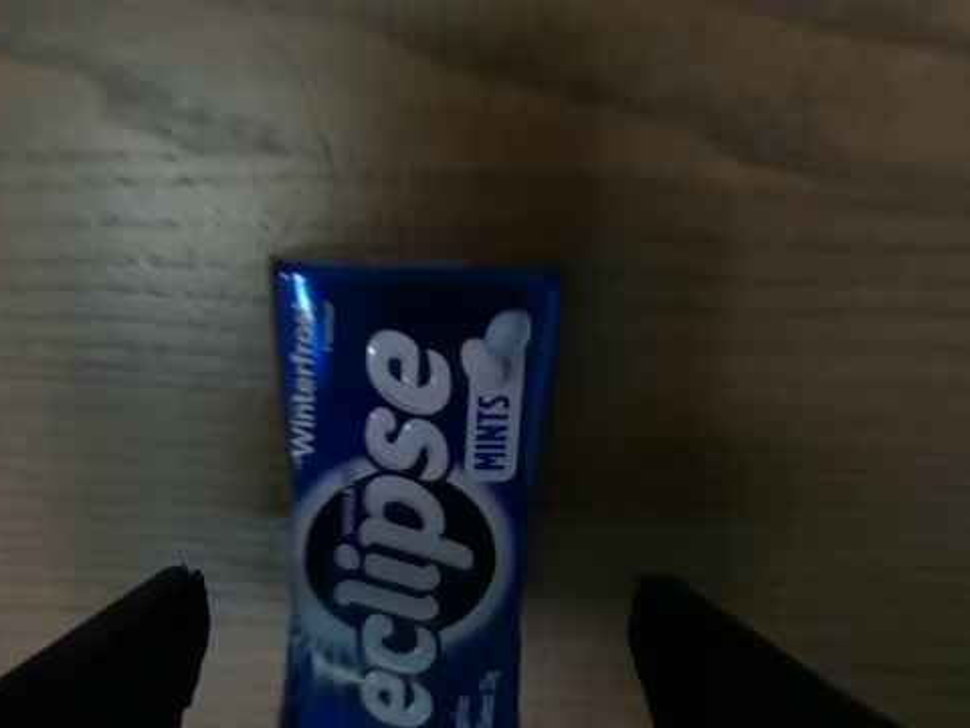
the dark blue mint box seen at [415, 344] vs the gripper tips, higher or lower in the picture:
higher
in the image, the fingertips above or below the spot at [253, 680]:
above
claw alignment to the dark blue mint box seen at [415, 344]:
left: 0.1 in, up: 1.5 in
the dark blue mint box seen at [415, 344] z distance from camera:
3.2 in
